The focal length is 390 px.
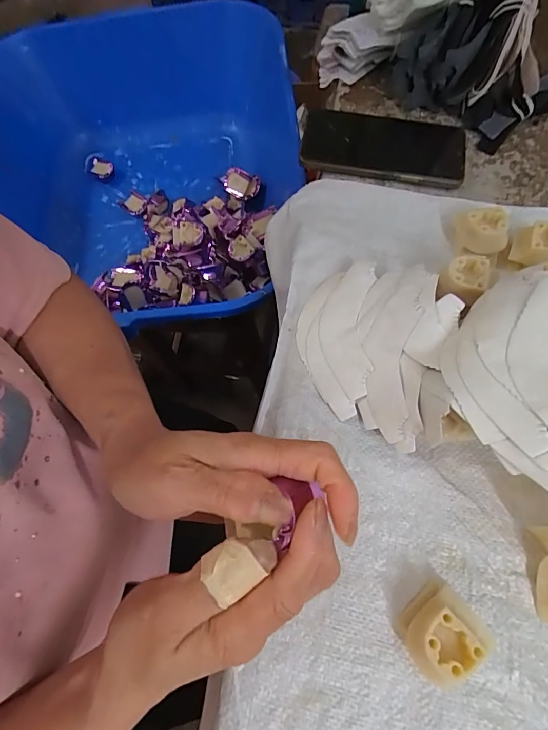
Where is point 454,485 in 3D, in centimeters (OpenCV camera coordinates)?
(13.2, 8.8, 28.5)

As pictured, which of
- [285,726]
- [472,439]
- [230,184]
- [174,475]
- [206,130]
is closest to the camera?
[174,475]

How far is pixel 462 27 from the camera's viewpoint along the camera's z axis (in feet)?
1.318

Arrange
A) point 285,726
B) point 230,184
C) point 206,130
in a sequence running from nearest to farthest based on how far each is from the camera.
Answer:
point 285,726, point 230,184, point 206,130

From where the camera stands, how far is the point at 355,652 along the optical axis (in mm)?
251

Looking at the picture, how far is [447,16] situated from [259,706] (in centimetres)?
60.3

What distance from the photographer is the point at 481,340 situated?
0.253 metres

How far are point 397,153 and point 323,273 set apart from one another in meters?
0.190

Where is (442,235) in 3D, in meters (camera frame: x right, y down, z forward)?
(0.157, -0.121, 0.364)

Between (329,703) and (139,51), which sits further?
(139,51)

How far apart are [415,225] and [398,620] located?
0.323m

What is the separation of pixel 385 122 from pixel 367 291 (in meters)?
0.219

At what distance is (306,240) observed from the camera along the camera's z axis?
1.197 feet

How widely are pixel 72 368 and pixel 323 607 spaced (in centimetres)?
22.7

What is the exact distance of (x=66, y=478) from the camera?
25.4 centimetres

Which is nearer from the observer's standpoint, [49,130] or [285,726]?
[285,726]

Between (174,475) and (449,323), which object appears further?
(449,323)

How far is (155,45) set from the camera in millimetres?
673

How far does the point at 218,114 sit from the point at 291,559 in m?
0.814

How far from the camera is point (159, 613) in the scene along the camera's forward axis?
0.538 feet

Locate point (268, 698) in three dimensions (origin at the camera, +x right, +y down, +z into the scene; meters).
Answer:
(-0.003, 0.208, 0.243)

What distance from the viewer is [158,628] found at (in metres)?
0.161

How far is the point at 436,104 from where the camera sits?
0.422 meters
